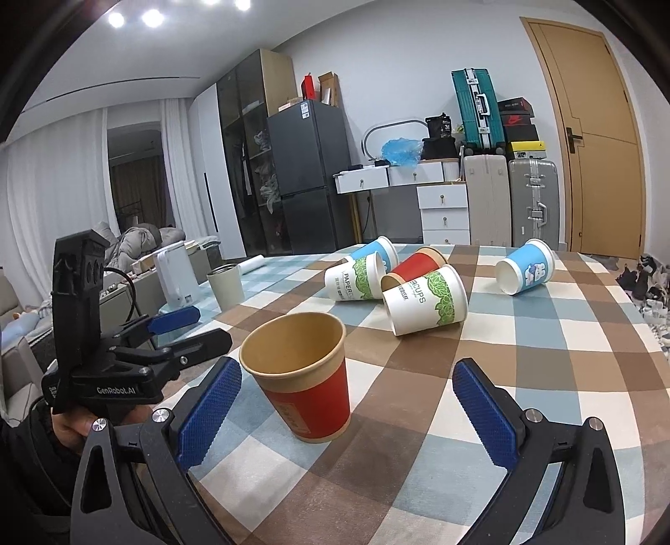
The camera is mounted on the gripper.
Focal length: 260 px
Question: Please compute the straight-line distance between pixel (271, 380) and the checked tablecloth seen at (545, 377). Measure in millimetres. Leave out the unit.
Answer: 238

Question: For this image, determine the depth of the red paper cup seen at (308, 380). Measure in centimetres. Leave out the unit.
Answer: 14.1

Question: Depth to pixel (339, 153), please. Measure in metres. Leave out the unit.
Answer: 2.083

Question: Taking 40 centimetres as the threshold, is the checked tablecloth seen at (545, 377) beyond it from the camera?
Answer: No.

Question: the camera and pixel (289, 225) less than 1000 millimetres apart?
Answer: No.

